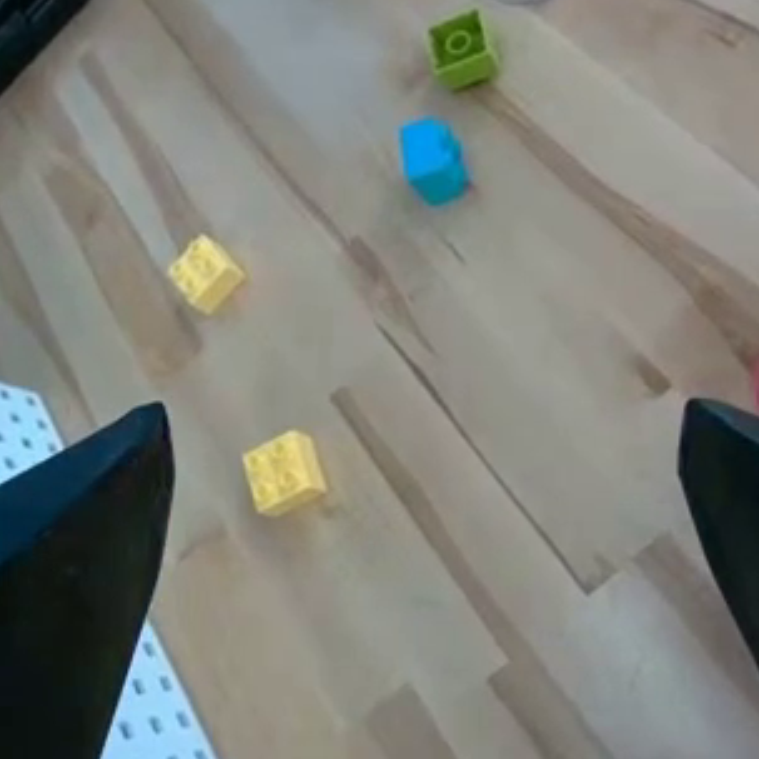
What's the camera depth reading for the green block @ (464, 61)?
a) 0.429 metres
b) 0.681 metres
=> a
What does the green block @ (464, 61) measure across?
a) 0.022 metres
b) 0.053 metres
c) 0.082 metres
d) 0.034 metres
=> d
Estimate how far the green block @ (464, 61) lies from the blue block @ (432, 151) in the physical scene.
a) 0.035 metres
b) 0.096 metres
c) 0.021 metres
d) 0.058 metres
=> d
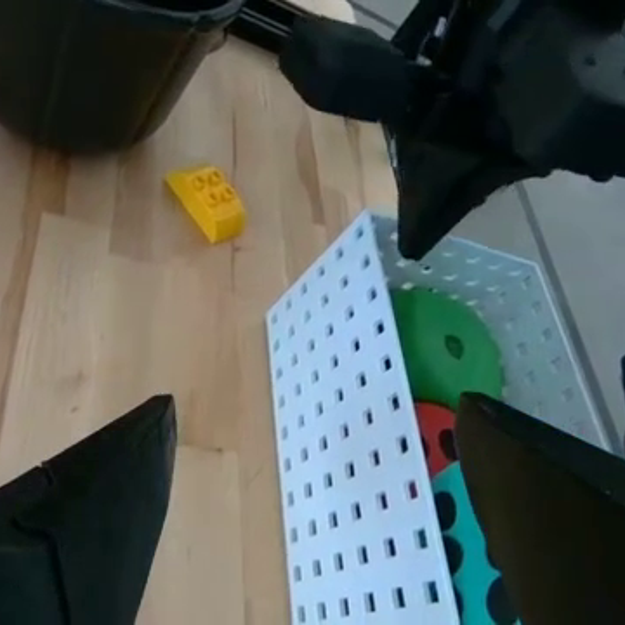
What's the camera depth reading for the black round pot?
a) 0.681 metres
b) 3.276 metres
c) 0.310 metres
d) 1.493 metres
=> c
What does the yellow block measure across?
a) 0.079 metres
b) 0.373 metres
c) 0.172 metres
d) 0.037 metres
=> d
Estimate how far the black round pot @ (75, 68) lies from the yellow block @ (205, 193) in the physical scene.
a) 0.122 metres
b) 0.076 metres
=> a
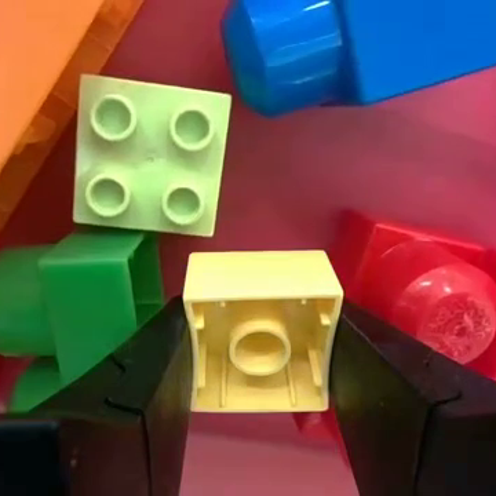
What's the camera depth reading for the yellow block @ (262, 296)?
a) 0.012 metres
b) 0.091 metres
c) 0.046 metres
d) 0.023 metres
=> b
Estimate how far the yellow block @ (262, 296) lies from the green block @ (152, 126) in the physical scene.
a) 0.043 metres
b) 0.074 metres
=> a
